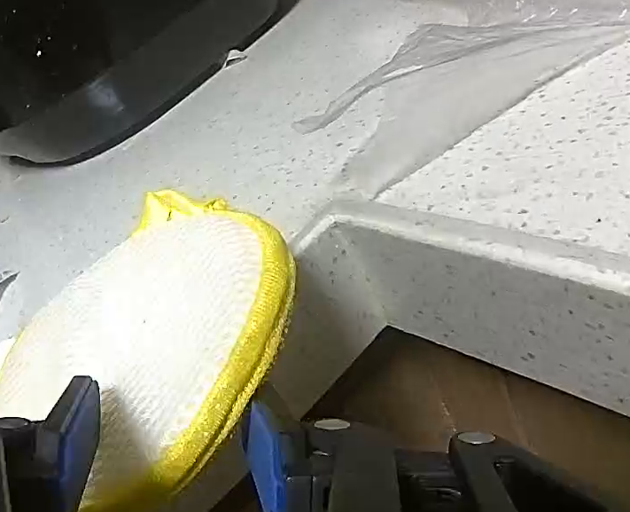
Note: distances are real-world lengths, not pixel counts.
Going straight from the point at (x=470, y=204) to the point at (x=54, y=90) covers 27.3 cm.
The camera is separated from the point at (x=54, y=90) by 36.2 cm.
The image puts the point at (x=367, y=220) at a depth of 20.6 cm.
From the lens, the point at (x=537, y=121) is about 21.1 cm away.
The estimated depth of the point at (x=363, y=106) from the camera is 28.0 cm.
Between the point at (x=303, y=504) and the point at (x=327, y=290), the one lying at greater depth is the point at (x=327, y=290).
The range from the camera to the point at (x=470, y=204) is 19.5 cm.
